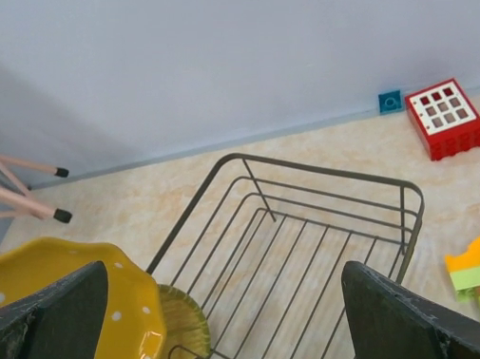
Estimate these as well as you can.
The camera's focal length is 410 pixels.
From which side should air be blown at the yellow dotted plate at (5, 277) to move it toward the photo's middle, left or right?
left
If you guide a person sharing the camera's view toward the yellow dotted plate at (5, 277) by clock directions, with 12 straight ahead, is it closer to 9 o'clock or 3 o'clock?
9 o'clock
